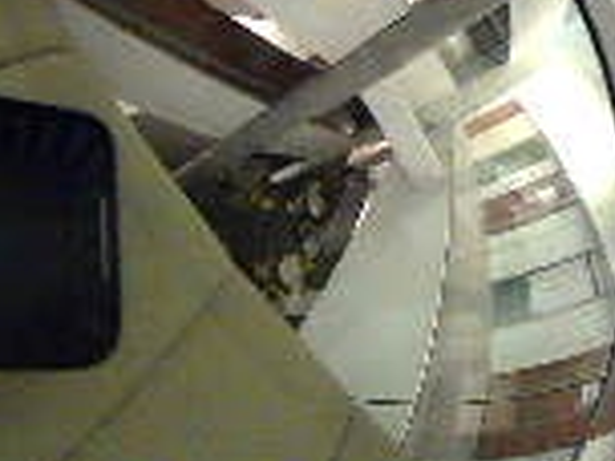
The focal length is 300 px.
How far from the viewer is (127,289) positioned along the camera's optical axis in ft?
1.423

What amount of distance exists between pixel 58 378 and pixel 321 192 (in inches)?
263.38

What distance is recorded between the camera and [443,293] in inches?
125.01

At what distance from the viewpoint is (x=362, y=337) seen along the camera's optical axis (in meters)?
3.278

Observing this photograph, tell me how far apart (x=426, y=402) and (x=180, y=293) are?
246.2cm

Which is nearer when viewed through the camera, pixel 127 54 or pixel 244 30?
pixel 127 54

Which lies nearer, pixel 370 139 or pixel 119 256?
pixel 119 256

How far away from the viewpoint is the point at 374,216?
5.223 m

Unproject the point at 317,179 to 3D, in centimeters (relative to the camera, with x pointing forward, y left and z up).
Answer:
(703.5, -25.5, 113.9)

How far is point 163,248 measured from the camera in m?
0.499

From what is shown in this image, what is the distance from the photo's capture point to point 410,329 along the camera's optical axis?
3.013 metres

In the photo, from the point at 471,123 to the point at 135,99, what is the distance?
6.471 metres

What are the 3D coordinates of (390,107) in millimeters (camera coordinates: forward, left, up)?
(4626, -1389, 1874)

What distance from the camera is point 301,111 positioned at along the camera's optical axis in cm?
493.5

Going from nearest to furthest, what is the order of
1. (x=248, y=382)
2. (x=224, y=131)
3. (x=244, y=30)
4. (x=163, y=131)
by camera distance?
1. (x=248, y=382)
2. (x=244, y=30)
3. (x=163, y=131)
4. (x=224, y=131)

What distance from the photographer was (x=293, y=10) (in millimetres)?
3040

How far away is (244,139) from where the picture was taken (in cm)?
538.8

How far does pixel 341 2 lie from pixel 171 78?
2.710 m

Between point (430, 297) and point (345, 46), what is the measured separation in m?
3.468

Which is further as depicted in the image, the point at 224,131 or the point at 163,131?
the point at 224,131

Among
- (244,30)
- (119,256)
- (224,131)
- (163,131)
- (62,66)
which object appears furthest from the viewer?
(224,131)

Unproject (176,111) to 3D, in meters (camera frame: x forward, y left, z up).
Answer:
(4.506, 2.172, 1.976)

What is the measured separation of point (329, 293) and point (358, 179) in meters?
3.170
